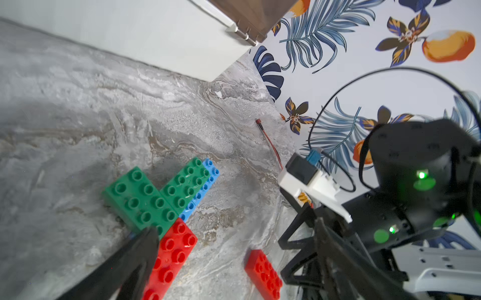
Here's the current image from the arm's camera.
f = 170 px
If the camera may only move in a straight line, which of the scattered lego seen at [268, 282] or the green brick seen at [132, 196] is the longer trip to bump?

the scattered lego

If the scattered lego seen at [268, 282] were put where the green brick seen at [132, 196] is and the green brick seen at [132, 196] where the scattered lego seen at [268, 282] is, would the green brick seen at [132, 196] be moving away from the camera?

yes

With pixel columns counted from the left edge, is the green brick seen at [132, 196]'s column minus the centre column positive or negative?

negative

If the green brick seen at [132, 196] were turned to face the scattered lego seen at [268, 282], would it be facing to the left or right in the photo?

right

